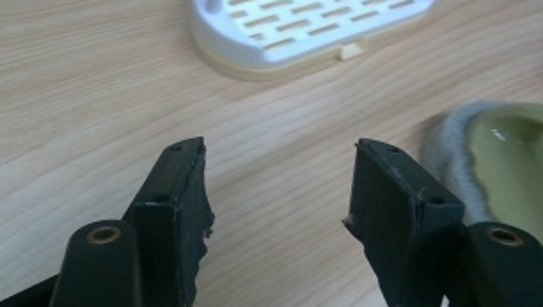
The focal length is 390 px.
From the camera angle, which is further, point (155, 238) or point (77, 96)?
point (77, 96)

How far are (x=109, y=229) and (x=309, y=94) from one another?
15.9 centimetres

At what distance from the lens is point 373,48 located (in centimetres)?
24.4

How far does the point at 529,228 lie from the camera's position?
0.18 metres

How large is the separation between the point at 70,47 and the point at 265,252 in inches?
5.64

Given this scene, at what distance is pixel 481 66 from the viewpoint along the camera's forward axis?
26.0 cm

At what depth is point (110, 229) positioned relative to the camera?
72 mm

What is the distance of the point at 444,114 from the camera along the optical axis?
23.3 cm

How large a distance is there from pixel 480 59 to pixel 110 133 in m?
0.23

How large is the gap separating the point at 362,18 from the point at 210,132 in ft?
0.39

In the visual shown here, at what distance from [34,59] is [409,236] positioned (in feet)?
0.62

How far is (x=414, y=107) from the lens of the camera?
0.752 feet

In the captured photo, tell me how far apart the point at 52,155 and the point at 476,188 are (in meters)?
0.20

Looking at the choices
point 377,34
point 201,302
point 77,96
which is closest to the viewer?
point 201,302

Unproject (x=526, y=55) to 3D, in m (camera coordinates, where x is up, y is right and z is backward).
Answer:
(0.067, 0.174, -0.276)

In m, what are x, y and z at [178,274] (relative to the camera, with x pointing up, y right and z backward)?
(-0.025, -0.019, -0.078)

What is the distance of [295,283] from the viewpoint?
0.17 m

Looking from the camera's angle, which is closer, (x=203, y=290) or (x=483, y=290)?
(x=483, y=290)

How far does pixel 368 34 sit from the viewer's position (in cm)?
23.4

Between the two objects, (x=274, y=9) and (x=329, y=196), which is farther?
(x=274, y=9)

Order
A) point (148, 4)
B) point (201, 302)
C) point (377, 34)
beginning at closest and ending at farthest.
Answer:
1. point (201, 302)
2. point (148, 4)
3. point (377, 34)

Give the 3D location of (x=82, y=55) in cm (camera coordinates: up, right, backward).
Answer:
(5.0, -9.7, -19.2)

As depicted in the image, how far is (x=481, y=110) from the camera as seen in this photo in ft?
0.68
